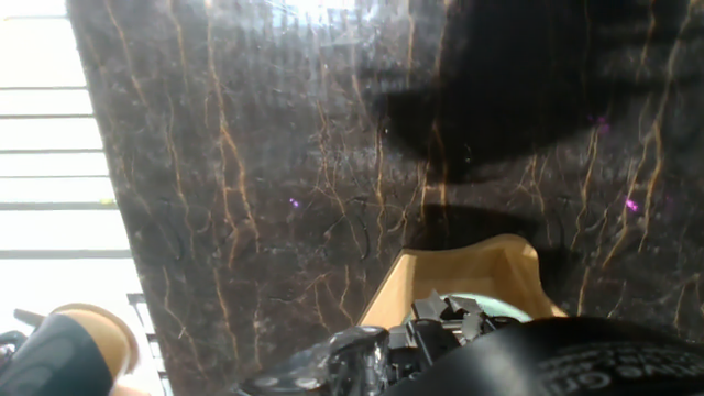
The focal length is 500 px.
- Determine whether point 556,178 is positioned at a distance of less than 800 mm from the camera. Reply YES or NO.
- YES.
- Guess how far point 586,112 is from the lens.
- 334 mm.
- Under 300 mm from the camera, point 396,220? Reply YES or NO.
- NO.
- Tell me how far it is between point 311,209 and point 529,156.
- 161 mm.
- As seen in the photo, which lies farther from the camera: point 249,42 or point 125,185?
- Point 125,185.
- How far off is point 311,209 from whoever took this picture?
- 374 mm.
